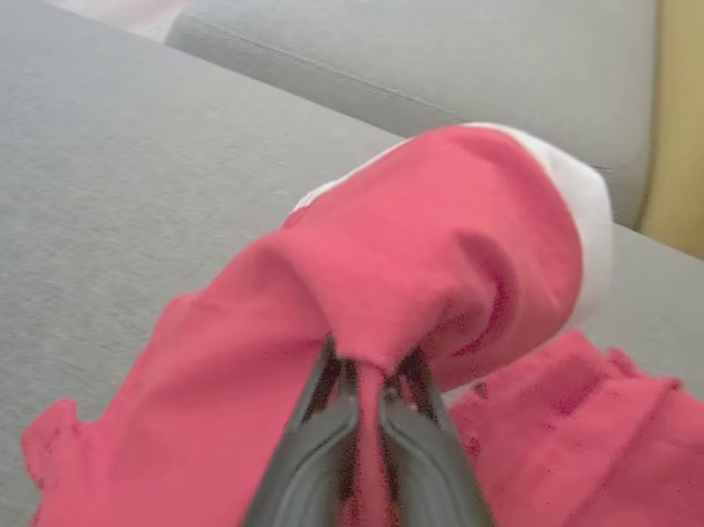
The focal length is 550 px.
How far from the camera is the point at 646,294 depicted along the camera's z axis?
0.328 meters

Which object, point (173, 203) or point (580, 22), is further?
point (580, 22)

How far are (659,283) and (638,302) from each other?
0.037 metres

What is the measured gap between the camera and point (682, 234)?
0.510 metres

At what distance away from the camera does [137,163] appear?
33.1 centimetres

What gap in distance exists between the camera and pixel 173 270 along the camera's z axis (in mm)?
270

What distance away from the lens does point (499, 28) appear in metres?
0.697

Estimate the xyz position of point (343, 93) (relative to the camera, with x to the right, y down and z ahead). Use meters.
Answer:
(-0.009, -0.179, 0.594)

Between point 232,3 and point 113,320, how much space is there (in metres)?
0.520

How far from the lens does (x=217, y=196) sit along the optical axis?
318 mm

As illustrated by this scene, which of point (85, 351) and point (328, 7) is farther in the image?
point (328, 7)

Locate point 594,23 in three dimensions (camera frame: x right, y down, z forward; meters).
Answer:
(0.353, -0.349, 0.810)

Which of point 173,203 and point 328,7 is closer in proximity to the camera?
point 173,203

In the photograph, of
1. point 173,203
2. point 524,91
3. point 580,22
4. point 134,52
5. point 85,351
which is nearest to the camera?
point 85,351

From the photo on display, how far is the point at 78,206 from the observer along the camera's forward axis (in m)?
0.294

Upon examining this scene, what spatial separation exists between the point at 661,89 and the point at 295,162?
577mm

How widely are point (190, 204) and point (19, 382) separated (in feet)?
0.424

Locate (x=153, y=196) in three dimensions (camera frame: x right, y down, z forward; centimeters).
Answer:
(-10.9, -3.6, 30.9)

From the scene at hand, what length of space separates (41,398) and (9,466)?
2.8cm

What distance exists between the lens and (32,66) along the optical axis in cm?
40.0

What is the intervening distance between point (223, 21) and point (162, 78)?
252mm

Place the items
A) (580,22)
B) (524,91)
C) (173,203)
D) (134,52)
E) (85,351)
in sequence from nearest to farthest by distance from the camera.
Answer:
(85,351) < (173,203) < (134,52) < (524,91) < (580,22)

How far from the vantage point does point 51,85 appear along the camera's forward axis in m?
0.384
